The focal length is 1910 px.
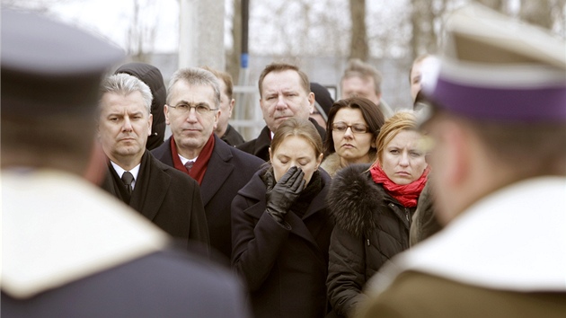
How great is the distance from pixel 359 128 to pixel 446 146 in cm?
799

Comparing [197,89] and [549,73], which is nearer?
[549,73]

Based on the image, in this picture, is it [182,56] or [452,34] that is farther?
[182,56]

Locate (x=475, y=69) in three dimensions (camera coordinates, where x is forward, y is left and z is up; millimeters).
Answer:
(3659, -369, 171)

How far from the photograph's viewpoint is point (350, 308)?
9.58m

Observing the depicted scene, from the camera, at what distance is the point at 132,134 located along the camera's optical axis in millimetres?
10175

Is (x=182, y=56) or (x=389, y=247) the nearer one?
(x=389, y=247)

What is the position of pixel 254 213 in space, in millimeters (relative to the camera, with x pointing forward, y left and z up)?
(10511, 155, -299)

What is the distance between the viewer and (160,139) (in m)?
13.2

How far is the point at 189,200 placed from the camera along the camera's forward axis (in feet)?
33.3

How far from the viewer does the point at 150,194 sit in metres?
10.0

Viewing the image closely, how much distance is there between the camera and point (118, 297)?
134 inches

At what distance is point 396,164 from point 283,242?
732mm

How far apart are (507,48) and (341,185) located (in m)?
6.45

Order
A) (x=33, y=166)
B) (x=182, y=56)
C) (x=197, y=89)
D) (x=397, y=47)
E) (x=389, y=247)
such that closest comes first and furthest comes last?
(x=33, y=166) → (x=389, y=247) → (x=197, y=89) → (x=182, y=56) → (x=397, y=47)

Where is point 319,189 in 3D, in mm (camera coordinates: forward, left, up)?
(10853, -206, -176)

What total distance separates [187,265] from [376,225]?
6.27 metres

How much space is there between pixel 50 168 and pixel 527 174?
0.88 meters

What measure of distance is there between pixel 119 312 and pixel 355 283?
21.1 ft

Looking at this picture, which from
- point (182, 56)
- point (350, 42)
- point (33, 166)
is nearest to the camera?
point (33, 166)

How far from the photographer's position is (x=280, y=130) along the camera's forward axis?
10868mm

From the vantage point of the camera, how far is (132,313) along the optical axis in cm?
340

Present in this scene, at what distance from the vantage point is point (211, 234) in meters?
11.2
